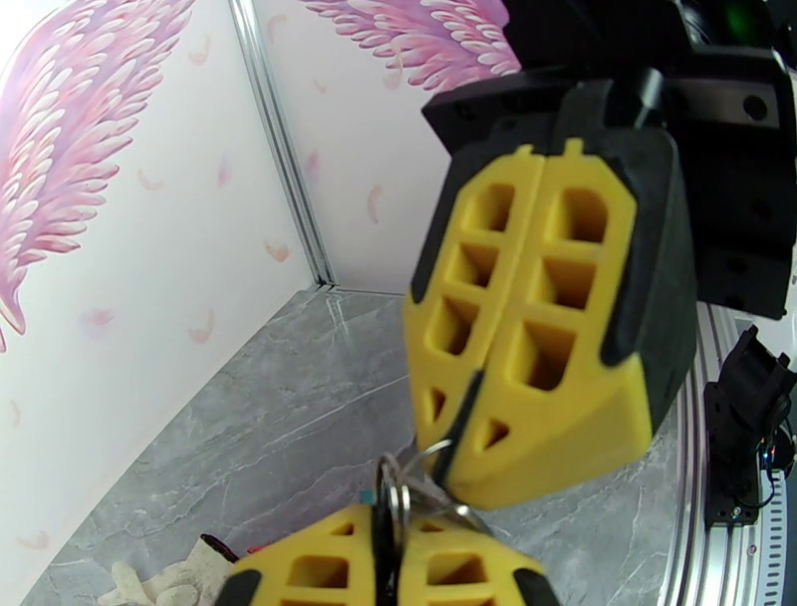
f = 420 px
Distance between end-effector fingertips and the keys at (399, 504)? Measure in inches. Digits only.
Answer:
0.7
